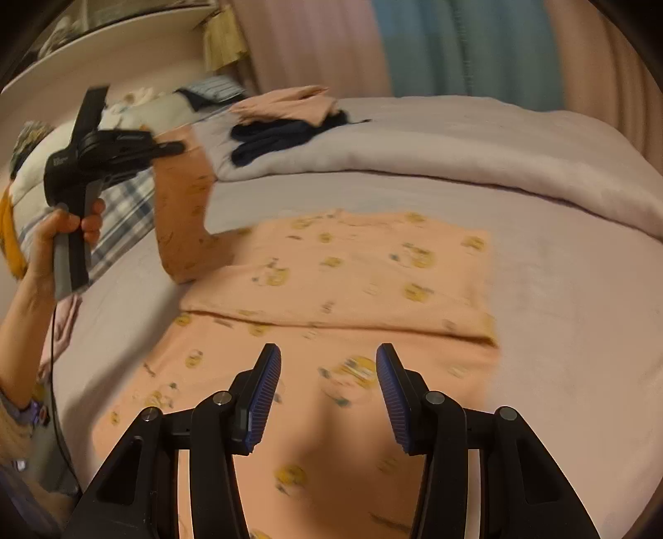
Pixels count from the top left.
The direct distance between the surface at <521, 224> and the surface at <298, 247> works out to 0.306 meters.
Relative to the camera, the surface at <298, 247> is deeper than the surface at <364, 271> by 0.064 meters.
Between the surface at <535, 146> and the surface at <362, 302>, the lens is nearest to the surface at <362, 302>.
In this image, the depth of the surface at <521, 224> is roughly 0.278 meters.
